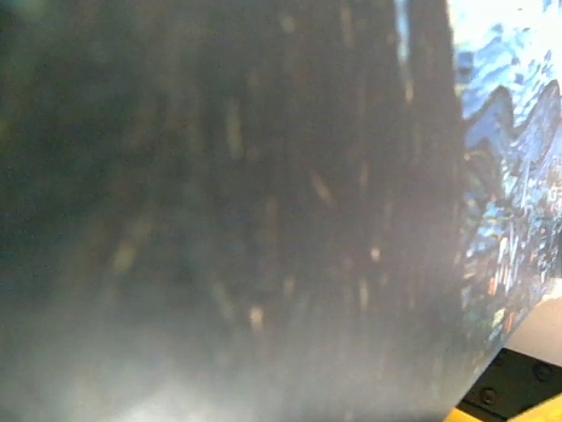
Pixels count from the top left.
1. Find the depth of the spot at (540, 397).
The depth is 6.3 inches.
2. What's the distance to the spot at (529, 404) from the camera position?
Looks like 6.4 inches.
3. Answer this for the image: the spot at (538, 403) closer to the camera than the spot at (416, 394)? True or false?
False
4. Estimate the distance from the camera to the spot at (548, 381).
Somewhere near 6.4 inches.
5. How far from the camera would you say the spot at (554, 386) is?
Somewhere near 6.3 inches.
